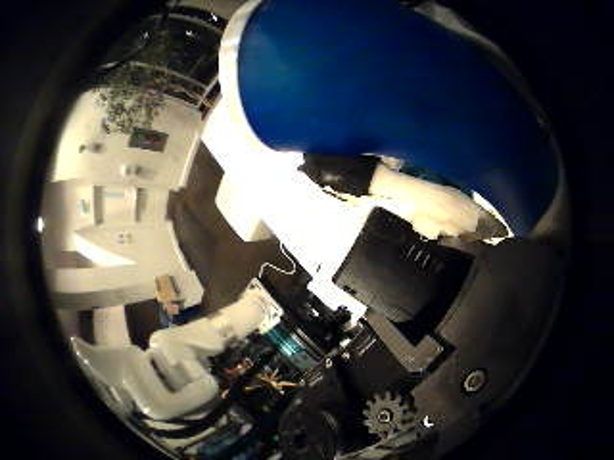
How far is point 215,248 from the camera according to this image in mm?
1686

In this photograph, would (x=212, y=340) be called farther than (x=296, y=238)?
No

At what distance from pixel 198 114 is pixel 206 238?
219.5 cm

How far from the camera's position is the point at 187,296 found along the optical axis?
5.707 ft

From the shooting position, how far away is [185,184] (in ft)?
7.491

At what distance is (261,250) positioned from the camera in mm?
1280

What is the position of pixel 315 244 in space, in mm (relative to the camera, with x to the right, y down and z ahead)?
(27, 47, 388)

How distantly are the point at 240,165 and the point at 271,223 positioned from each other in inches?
11.72

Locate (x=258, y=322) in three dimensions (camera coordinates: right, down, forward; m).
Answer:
(-0.132, 0.268, 0.348)

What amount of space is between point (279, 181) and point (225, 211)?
2.681ft

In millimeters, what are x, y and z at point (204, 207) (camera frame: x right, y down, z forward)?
(-1476, -275, 1852)

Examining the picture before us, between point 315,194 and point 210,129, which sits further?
point 210,129

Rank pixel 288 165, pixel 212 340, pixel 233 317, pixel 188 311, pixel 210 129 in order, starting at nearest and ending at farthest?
pixel 212 340 < pixel 233 317 < pixel 288 165 < pixel 210 129 < pixel 188 311

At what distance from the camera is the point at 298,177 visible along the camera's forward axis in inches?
16.31

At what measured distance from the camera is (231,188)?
1035mm

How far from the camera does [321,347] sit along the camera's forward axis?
324 millimetres

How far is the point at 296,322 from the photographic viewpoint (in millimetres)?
355

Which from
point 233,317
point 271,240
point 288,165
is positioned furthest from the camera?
point 271,240

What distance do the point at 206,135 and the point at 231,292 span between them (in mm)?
1670

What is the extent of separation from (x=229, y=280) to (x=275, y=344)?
57.98 inches

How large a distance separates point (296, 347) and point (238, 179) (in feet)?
2.073

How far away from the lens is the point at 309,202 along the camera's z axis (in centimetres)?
39.6
